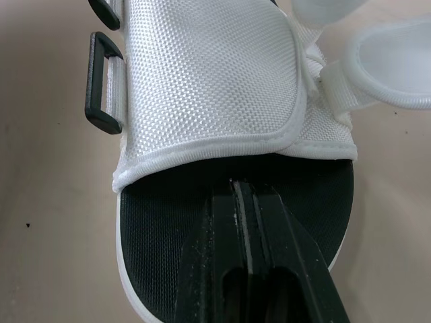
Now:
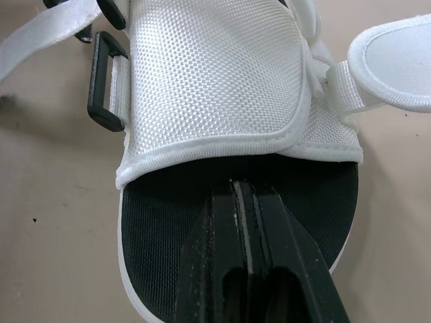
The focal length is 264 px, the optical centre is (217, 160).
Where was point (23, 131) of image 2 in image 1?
[14, 134]
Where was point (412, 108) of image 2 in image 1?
[404, 107]
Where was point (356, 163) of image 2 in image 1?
[351, 160]
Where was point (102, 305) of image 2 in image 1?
[100, 310]
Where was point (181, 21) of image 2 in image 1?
[174, 21]
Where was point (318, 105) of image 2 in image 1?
[313, 105]
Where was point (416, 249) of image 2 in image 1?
[409, 245]
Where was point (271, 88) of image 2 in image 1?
[265, 88]
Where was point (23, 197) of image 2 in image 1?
[16, 202]
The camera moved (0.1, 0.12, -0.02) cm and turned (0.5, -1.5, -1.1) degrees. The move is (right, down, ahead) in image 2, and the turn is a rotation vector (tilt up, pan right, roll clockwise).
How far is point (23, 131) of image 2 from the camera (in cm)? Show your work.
Same point in image 1: (14, 134)
Lens distortion: small
Corrected for the turn = (14, 134) rotated by (-0.5, 1.5, 1.1) degrees = (25, 133)
Shift in x = 25 - 23 = 2 px, too small to triangulate
Estimated depth ~ 13.2 cm
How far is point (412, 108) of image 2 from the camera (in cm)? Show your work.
Same point in image 1: (404, 107)
Lens distortion: small
Corrected for the turn = (404, 107) rotated by (-0.5, 1.5, 1.1) degrees = (415, 112)
Shift in y = 112 - 108 = 4 px, too small to triangulate
Estimated depth ~ 8.5 cm
